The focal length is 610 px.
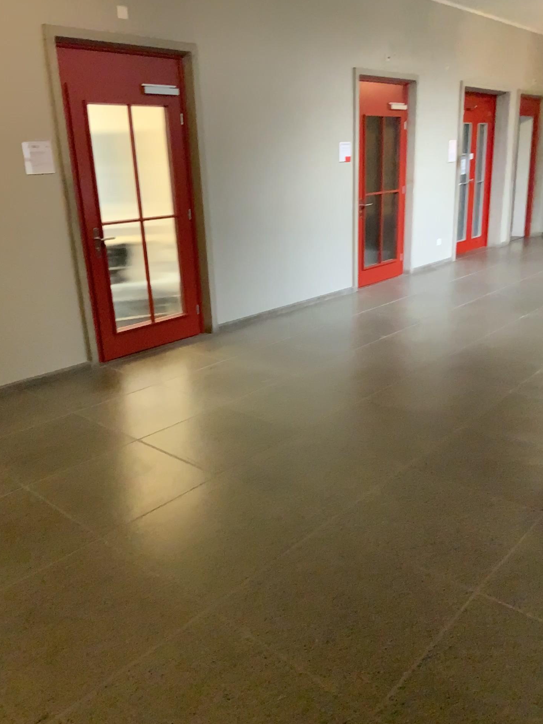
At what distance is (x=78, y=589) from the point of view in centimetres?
229

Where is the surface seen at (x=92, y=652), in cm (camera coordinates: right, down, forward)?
(-59, 95, 199)

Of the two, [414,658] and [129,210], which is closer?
[414,658]

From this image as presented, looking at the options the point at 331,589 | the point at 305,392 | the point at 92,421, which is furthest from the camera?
the point at 305,392

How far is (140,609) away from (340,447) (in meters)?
1.52

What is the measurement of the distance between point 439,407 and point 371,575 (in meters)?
1.75

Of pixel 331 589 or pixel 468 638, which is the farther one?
pixel 331 589

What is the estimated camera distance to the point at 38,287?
14.4 ft

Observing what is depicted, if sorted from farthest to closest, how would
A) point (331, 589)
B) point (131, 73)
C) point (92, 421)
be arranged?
point (131, 73) → point (92, 421) → point (331, 589)

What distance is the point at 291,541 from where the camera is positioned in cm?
254

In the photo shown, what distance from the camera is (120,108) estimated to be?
4644 millimetres

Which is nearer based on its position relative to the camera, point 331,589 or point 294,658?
point 294,658

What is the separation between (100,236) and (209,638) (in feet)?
11.4

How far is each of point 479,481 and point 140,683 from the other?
71.7 inches

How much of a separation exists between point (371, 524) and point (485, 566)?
503 mm

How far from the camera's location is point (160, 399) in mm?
4159

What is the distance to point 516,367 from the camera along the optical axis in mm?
4445

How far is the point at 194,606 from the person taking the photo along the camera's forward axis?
2180 mm

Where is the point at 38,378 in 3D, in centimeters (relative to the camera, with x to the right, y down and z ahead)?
(-175, 13, 453)

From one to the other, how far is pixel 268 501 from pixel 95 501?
831 mm

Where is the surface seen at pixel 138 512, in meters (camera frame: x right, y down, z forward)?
(-0.61, 0.69, 2.79)

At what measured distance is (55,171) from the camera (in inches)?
170

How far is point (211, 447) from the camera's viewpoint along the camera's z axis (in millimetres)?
3422
